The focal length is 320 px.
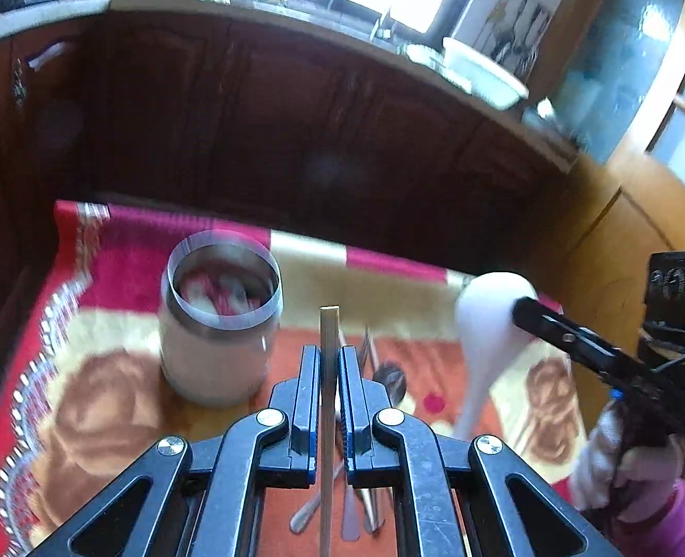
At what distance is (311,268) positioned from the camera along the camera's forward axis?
0.380m

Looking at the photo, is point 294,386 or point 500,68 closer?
point 294,386

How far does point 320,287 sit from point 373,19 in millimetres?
1377

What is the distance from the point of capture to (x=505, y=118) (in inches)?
34.64

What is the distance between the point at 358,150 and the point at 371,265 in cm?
68.7

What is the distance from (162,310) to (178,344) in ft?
0.089

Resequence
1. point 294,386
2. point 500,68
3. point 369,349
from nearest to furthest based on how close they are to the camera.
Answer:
1. point 294,386
2. point 369,349
3. point 500,68

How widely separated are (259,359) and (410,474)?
0.208 m

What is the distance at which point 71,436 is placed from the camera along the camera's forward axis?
7.15 inches

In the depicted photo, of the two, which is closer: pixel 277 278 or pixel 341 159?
pixel 277 278

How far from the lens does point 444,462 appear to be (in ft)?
0.212

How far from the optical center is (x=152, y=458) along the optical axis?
0.060 m

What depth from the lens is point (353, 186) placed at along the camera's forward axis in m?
1.074

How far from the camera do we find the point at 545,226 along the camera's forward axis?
1.143m

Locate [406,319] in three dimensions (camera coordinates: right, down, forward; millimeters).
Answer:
(87, 55, 424)

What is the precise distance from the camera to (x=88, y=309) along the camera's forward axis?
0.861 ft

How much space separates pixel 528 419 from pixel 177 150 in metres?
1.150

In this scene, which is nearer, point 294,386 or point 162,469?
point 162,469

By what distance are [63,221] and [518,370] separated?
0.706m

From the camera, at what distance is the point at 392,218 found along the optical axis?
1184mm

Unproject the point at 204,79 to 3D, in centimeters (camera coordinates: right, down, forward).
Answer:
(-39.1, -57.7, 73.0)

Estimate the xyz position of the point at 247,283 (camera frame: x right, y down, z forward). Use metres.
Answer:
(-0.074, 0.004, 0.242)

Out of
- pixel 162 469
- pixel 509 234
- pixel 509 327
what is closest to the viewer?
pixel 162 469
